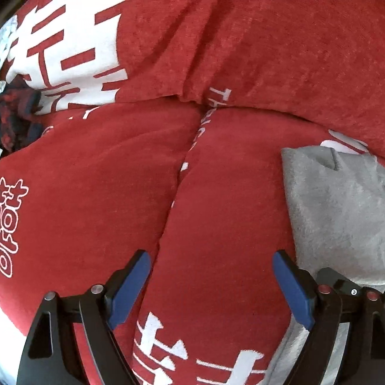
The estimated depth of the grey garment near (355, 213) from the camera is 16 centimeters.
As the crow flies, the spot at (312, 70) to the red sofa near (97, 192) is 29 centimeters.
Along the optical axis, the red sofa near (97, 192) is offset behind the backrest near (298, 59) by 7 centimeters.
